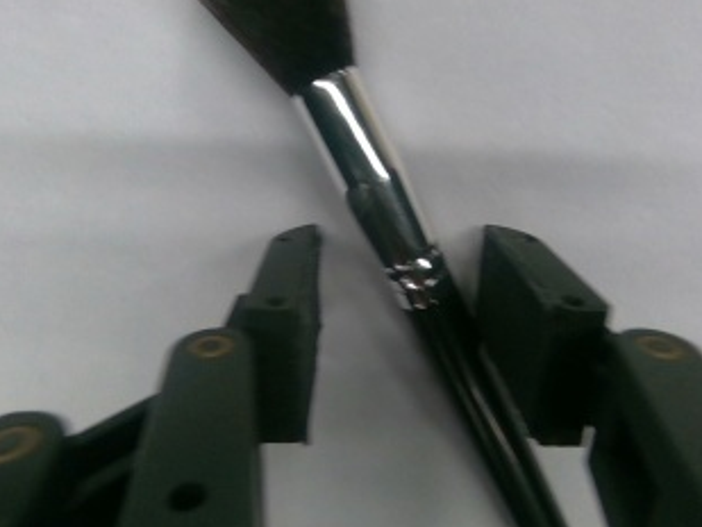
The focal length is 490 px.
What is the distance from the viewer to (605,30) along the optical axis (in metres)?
0.10

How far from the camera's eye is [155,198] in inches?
4.18

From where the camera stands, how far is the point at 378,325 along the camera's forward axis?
112 mm

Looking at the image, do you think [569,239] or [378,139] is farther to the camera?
[569,239]

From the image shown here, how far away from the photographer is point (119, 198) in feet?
0.35

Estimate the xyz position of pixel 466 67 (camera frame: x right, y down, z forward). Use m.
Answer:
(0.023, -0.040, 0.099)

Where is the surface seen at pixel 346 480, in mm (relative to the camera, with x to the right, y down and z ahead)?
(-1, 54, 122)

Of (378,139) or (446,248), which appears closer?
(378,139)

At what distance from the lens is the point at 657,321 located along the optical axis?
0.11 m

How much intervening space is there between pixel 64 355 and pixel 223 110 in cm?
6.9

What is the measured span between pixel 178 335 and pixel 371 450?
5.4cm

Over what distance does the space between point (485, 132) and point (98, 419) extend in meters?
0.11

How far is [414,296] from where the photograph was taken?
0.09 meters

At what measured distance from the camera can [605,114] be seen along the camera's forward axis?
10.1 centimetres

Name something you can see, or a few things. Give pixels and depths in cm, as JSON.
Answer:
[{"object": "worktop", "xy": [42, 128], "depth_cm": 10.3}, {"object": "brush", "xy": [405, 257], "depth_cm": 8.8}]

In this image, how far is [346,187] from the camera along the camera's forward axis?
0.274ft

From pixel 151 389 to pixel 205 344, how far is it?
57mm
